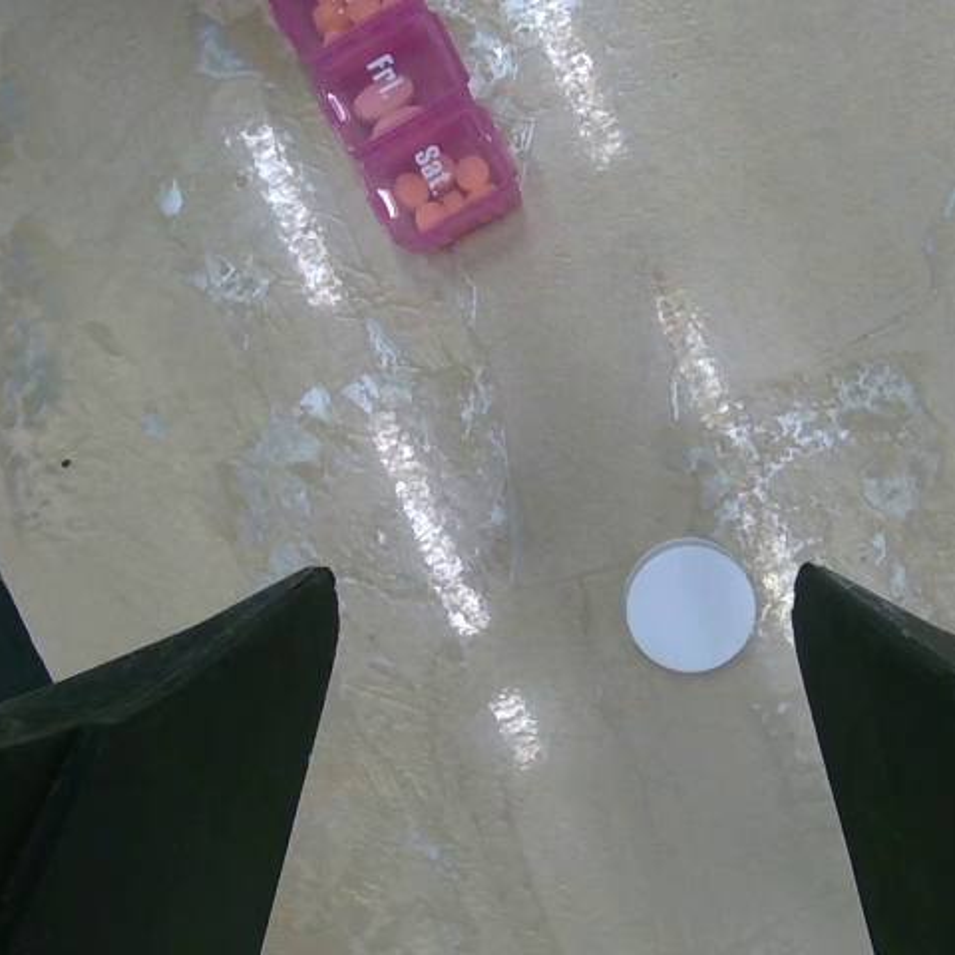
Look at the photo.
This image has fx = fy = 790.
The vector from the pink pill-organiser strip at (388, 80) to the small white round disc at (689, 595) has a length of 6.6 inches.
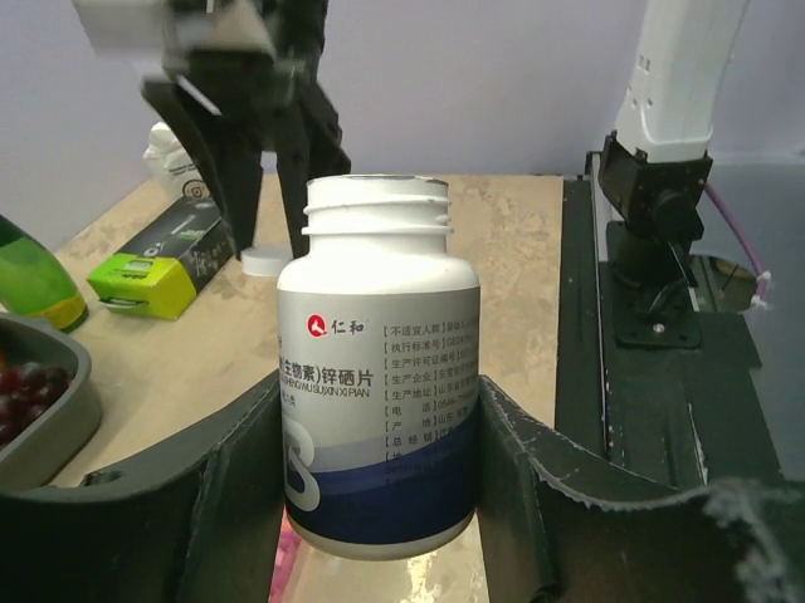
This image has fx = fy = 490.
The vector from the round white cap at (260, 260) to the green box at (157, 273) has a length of 11.2 inches.
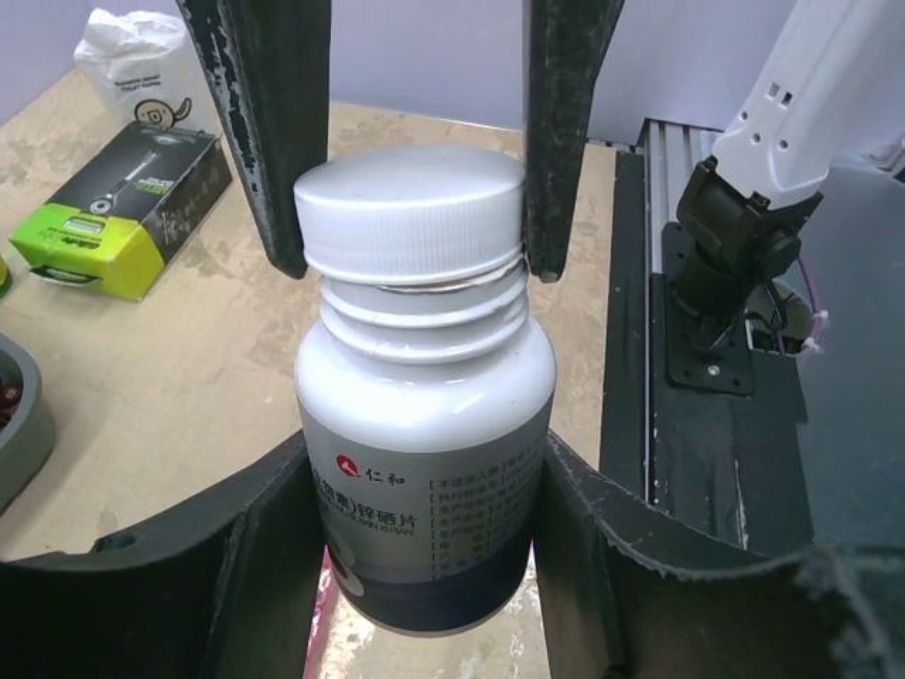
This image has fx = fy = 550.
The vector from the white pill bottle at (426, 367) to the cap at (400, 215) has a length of 1.0 inches.
